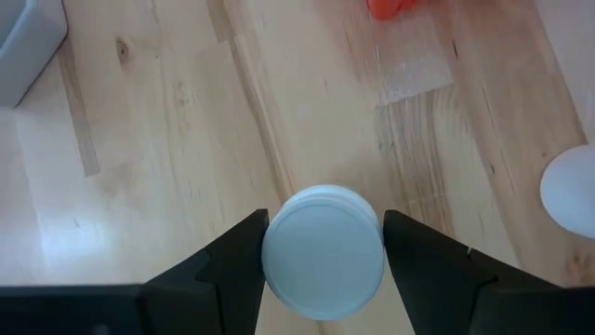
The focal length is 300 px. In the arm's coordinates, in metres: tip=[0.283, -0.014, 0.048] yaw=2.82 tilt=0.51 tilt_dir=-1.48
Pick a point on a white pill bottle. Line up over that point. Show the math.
White pill bottle: at (323, 251)
Spot straight below the gripper: (328, 222)
Error right in the image ≈ 0.002 m
Error up in the image ≈ -0.007 m
Image right, in the arm's axes = (cos(yaw), sin(yaw)) = (cos(2.82), sin(2.82)) = (-0.949, 0.316)
Image up, in the arm's axes = (-sin(yaw), cos(yaw)) = (-0.316, -0.949)
Move = error right · image right + error up · image up = 0.002 · (-0.949, 0.316) + (-0.007) · (-0.316, -0.949) = (0.000, 0.007) m
Goal = tip + move = (0.283, -0.014) + (0.000, 0.007) = (0.283, -0.007) m
Distance to move = √(0.000² + 0.007²) = 0.007 m
Lined up before the move (within 0.02 m)? 0.007 < 0.02, so yes
